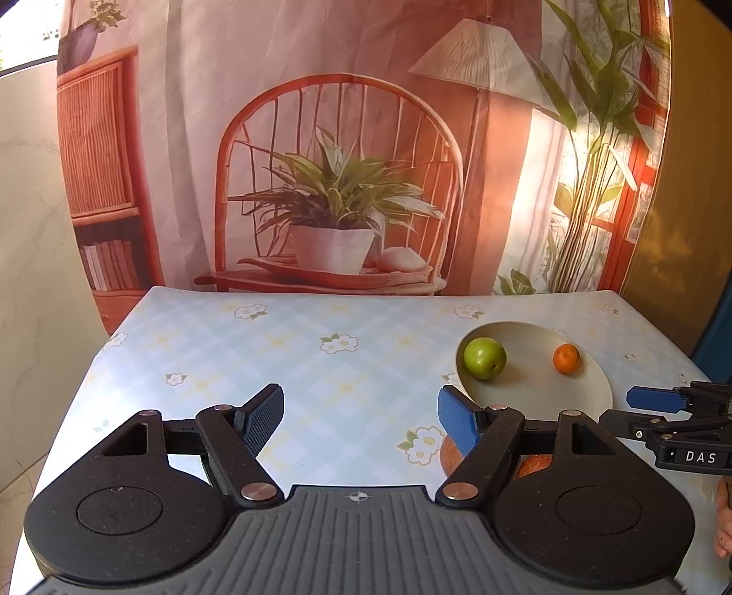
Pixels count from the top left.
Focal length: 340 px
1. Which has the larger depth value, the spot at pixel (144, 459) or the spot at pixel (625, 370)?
spot at pixel (625, 370)
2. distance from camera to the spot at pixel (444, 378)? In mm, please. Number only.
362
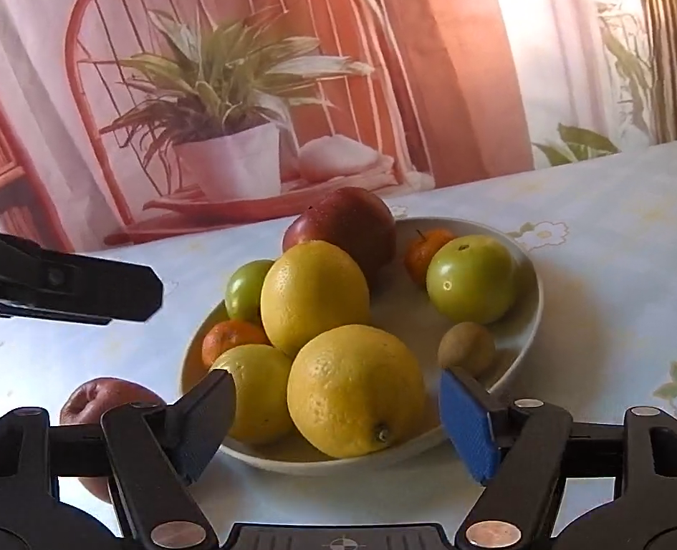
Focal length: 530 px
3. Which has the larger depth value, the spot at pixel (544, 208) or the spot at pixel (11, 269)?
spot at pixel (544, 208)
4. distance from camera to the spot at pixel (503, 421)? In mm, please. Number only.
93
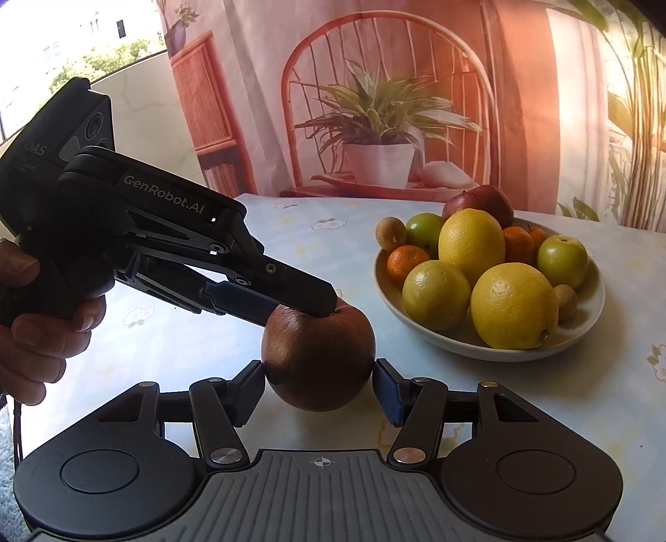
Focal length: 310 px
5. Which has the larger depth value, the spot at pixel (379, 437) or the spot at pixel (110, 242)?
spot at pixel (379, 437)
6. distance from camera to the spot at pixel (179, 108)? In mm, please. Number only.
801
